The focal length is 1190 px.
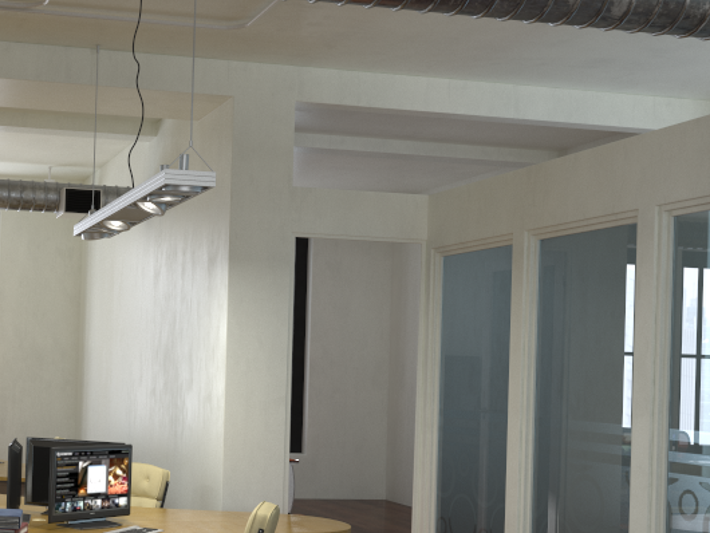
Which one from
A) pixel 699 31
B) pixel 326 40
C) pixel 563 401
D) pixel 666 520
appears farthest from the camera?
pixel 326 40

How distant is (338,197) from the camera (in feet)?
34.1

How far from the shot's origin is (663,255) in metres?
7.87

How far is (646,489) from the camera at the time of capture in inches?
306

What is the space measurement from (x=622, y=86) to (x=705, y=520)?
4928 millimetres

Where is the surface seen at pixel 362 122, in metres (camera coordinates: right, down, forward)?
(0.04, -1.48, 12.68)

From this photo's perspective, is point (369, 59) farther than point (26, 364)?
No

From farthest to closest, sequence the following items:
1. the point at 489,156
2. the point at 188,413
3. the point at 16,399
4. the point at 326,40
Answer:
the point at 16,399 → the point at 489,156 → the point at 188,413 → the point at 326,40

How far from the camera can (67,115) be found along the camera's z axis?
39.9 feet

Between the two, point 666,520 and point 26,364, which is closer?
point 666,520

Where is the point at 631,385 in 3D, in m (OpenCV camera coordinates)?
(1.72, 0.77, 8.13)

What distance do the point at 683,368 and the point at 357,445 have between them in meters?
10.5

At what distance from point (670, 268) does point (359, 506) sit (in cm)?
963

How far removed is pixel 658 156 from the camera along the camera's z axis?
7935mm

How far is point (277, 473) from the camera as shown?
1000cm

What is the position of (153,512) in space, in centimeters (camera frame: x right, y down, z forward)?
(-151, 187, 886)

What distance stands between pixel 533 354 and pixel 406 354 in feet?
27.8

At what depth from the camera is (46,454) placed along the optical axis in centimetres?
845

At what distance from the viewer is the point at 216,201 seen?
34.1ft

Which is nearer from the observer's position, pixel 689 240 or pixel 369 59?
pixel 689 240

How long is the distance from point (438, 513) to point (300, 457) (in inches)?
286

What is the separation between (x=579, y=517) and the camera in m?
8.52

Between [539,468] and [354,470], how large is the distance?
8954 millimetres
